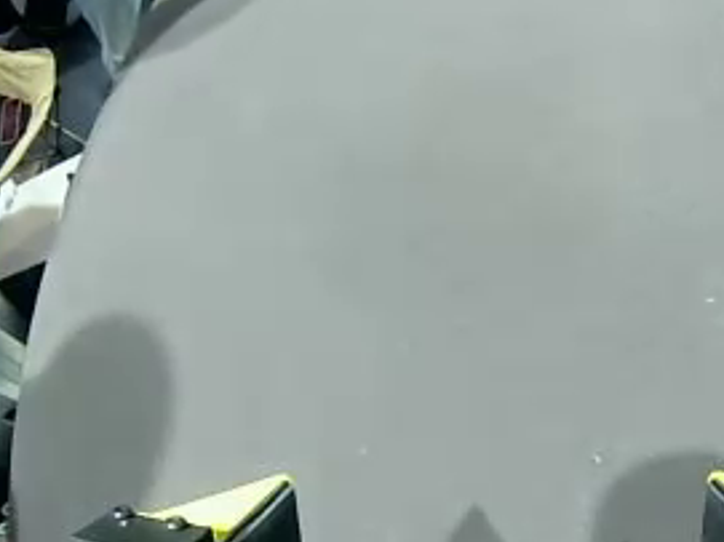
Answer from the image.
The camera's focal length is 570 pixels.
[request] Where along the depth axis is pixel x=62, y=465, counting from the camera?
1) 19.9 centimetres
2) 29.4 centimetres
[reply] 2
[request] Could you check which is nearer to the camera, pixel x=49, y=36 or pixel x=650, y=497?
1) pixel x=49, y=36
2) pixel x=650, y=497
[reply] 2
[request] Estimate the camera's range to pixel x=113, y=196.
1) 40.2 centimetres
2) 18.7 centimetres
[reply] 1
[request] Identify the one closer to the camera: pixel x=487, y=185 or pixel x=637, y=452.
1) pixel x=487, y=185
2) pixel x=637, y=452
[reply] 2
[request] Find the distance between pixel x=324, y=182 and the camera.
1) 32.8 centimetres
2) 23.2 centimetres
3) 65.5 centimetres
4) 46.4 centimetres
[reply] 1
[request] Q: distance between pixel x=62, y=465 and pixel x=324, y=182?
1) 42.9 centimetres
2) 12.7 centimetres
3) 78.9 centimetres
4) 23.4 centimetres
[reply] 4
